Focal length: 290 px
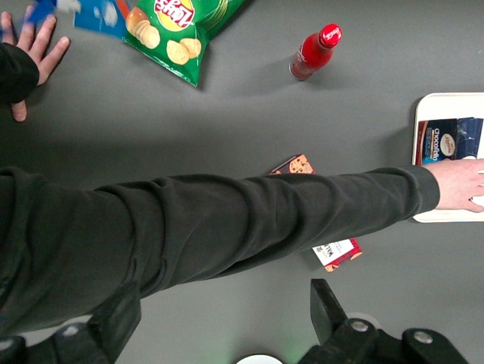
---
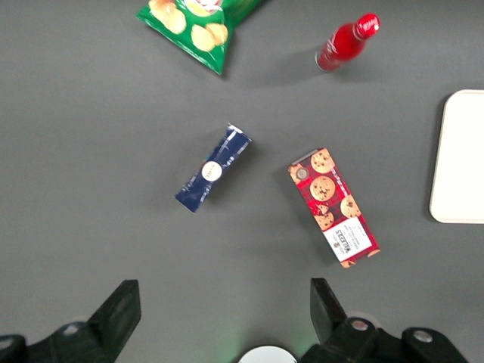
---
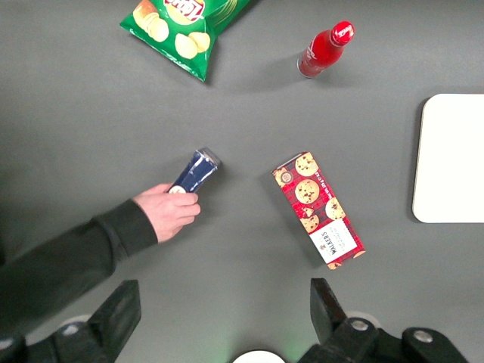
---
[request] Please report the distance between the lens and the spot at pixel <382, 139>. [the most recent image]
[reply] It's 58.2 centimeters away.
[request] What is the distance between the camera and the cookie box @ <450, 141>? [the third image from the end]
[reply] I'd estimate 55.5 centimeters.
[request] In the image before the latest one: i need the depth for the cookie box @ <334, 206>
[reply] Roughly 52.1 centimeters from the viewpoint.
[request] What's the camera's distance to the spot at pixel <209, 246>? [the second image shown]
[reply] Maybe 62.0 centimeters.
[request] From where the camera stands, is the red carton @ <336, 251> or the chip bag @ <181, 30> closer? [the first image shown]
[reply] The chip bag is closest.
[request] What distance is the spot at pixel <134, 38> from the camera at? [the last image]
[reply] Roughly 53.4 centimeters from the viewpoint.
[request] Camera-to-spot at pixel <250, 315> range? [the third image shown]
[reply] Depth: 66.6 centimeters.
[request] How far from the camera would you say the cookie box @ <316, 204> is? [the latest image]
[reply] That's 56.5 centimeters.
